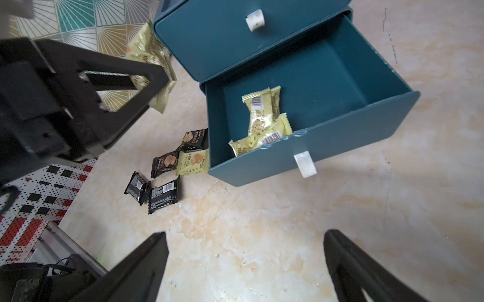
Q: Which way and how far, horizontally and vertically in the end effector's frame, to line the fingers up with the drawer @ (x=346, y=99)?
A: Go 12.9 cm to the right and 4.5 cm up.
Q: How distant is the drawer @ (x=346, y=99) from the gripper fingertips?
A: My estimate: 20.8 cm.
